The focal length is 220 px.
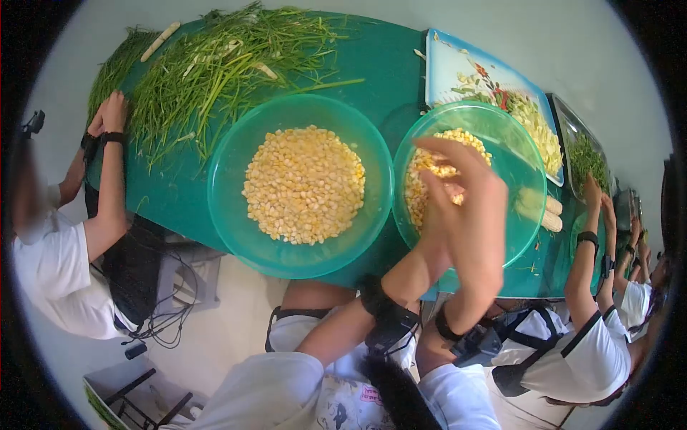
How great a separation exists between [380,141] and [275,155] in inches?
5.95

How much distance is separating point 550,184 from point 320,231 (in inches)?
20.59

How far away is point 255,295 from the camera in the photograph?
0.949 meters

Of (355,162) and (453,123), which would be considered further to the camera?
(453,123)

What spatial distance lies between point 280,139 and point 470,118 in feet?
1.169

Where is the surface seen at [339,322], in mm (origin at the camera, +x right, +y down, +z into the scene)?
(-7, 148, 265)

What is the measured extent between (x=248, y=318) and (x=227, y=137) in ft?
3.042

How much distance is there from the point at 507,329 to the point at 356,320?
21.04 inches

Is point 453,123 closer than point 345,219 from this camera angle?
No

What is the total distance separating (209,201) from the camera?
0.242 m

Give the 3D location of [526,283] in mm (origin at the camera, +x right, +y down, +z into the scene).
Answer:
(394, 158, 332)

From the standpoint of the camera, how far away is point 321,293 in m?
0.417

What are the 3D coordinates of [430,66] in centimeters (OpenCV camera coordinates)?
(17.6, -29.5, 35.4)

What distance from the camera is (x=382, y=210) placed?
25.0cm

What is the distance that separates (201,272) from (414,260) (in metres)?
1.153

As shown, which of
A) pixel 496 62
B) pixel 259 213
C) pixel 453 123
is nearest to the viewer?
pixel 259 213

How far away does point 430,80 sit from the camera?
1.154ft

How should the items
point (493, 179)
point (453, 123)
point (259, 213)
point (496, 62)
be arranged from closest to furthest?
point (493, 179) < point (259, 213) < point (453, 123) < point (496, 62)

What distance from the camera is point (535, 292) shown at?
329 millimetres

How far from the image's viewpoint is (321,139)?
0.308 m

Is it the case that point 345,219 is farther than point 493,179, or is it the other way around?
point 345,219

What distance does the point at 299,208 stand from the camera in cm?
29.8

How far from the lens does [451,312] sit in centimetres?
19.3
